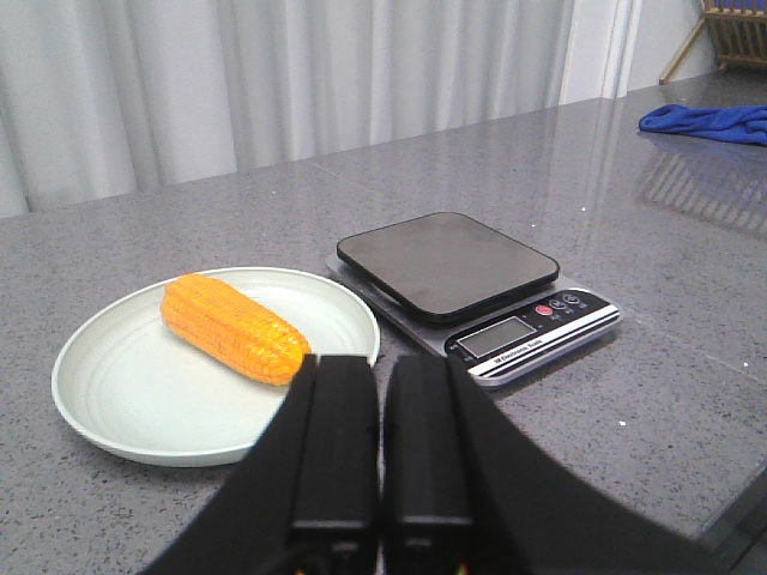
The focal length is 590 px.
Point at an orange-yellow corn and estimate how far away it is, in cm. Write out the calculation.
Location: (206, 312)
Edge pixels: (214, 356), (250, 298)
Apparent size = √((250 − 214)² + (356 − 298)²) = 68 px
True size ≈ 4.4 cm
Distance from the camera = focal length × true size / apparent size = 590 × 4.4 / 68 = 38.2 cm
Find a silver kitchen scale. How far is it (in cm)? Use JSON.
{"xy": [481, 298], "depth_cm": 42.2}
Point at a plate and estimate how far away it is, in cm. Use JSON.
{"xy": [137, 389], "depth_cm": 37.0}
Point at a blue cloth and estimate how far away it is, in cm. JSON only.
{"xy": [741, 125], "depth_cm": 93.8}
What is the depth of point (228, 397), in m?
0.366
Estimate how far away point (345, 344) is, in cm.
40.9
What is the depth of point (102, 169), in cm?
66.4
